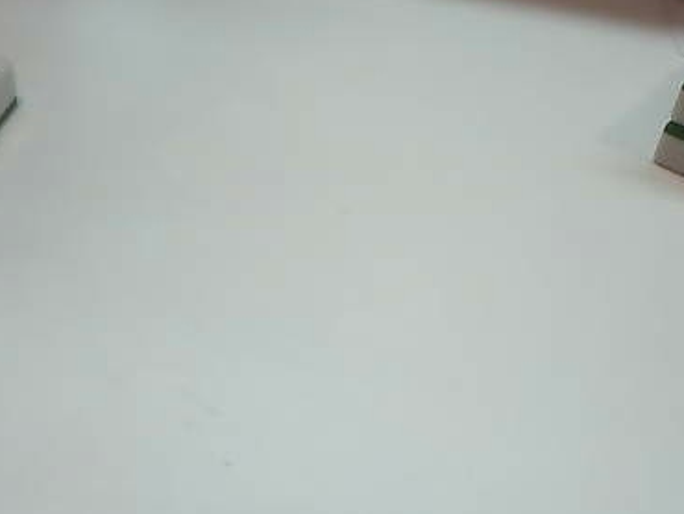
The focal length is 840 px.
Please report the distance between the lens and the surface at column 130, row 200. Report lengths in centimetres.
About 34.7 centimetres.

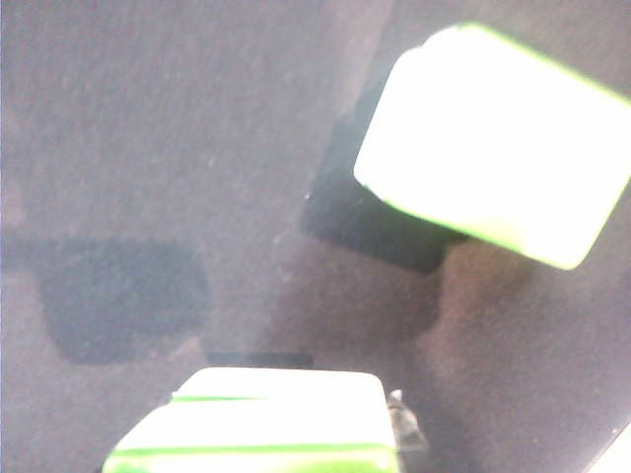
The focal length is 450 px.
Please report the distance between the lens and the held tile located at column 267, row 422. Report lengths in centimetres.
About 7.6 centimetres.

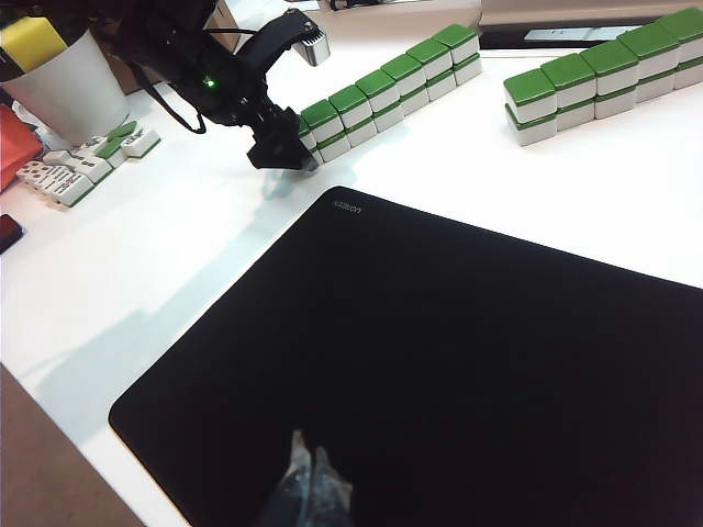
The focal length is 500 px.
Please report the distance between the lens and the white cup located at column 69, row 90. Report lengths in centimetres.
About 73.5 centimetres.

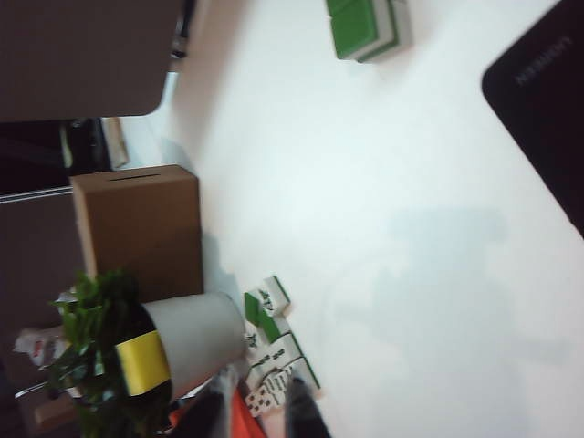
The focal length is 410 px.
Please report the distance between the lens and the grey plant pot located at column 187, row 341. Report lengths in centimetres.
About 58.9 centimetres.

